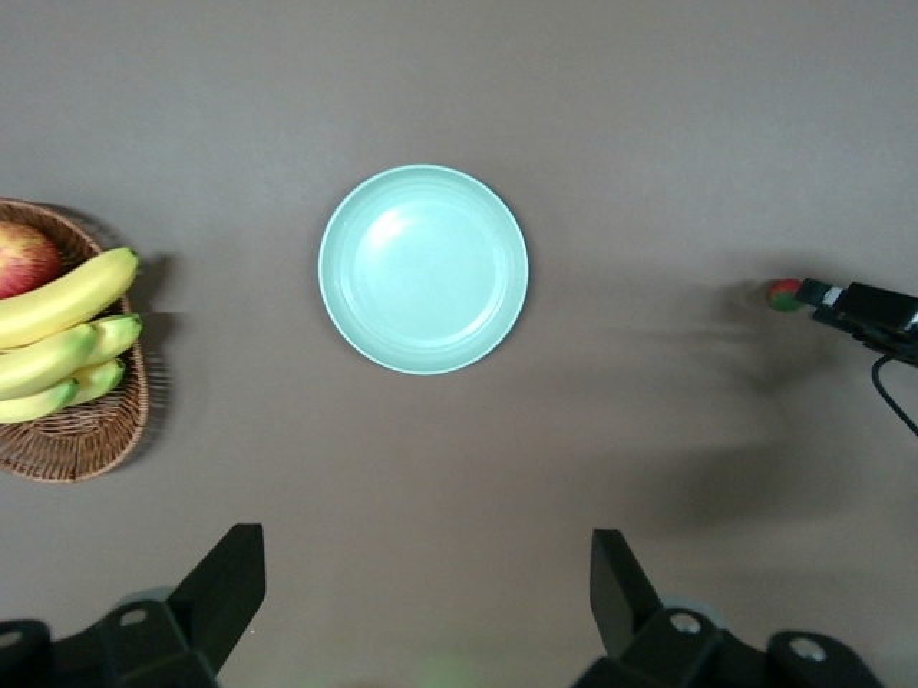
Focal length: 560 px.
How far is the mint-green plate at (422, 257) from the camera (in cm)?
53.0
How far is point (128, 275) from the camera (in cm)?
49.4
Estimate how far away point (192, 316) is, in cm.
55.7
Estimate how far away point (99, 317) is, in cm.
52.2
